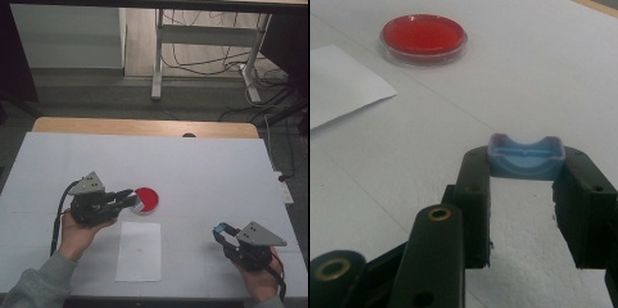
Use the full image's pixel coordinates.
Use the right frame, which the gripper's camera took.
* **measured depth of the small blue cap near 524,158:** 0.082 m
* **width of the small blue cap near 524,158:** 0.010 m
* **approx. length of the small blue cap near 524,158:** 0.022 m
